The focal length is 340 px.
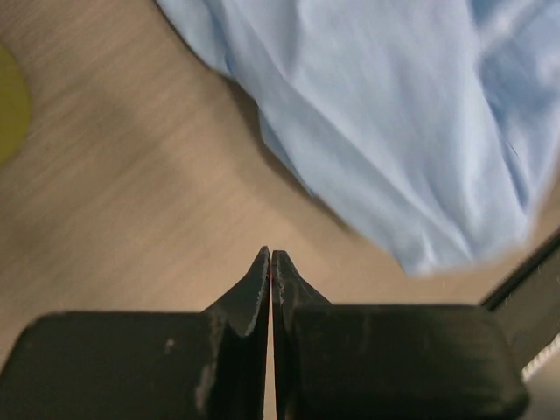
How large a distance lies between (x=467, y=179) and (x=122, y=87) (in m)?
0.280

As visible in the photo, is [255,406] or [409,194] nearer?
[255,406]

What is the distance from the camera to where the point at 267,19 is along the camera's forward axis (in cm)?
23.7

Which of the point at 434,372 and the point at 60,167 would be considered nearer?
the point at 434,372

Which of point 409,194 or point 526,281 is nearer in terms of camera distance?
point 409,194

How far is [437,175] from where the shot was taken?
0.221 metres

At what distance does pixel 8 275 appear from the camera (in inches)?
11.61

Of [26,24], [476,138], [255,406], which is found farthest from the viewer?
[26,24]

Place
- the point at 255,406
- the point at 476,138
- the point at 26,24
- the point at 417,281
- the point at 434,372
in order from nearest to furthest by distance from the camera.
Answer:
the point at 434,372 → the point at 255,406 → the point at 476,138 → the point at 26,24 → the point at 417,281

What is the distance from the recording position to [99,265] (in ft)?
1.022

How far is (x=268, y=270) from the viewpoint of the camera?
11.6 cm

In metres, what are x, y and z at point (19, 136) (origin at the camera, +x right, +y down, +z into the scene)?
(-0.209, -0.061, 0.271)

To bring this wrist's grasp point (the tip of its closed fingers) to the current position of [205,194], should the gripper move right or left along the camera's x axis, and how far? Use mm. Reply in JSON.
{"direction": "left", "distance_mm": 68}

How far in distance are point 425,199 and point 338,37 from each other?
4.73 inches

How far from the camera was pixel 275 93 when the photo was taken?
0.251 meters

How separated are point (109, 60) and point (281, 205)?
197mm

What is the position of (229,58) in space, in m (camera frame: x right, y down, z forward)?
(-0.040, -0.121, 0.270)

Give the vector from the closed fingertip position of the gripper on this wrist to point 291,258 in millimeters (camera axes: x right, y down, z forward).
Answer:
(15, 30, 206)

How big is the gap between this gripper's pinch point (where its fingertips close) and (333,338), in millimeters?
117

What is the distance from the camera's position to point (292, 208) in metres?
0.347

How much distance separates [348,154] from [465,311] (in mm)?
216

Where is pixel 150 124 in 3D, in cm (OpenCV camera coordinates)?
(-11.5, -7.7, 30.3)

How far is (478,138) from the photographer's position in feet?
0.690

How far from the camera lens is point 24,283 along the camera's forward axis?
29.9 centimetres

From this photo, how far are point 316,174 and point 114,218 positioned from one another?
0.611 feet

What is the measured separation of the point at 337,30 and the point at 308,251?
0.213m

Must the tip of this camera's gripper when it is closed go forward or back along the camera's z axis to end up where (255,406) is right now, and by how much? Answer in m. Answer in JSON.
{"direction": "back", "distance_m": 0.077}
